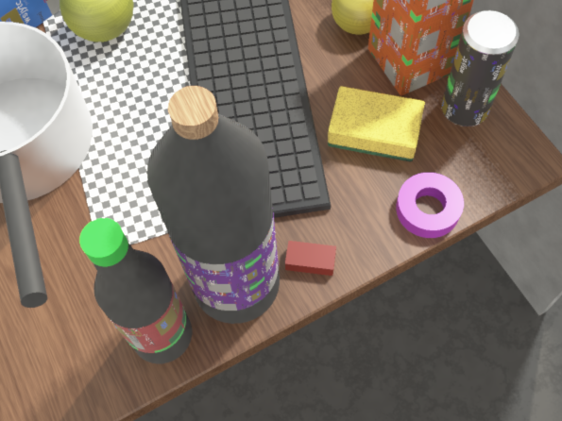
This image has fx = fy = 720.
The keyboard located at [256, 75] is at a depth of 82.2 cm.
The block located at [310, 258] is at a depth of 72.1 cm.
The spot at pixel [273, 114] is at a depth of 79.8 cm.
The spot at pixel [13, 237] is at a depth of 63.5 cm.
The spot at pixel [175, 269] is at a depth of 73.9 cm.
The spot at pixel [76, 117] is at a depth of 75.5 cm.
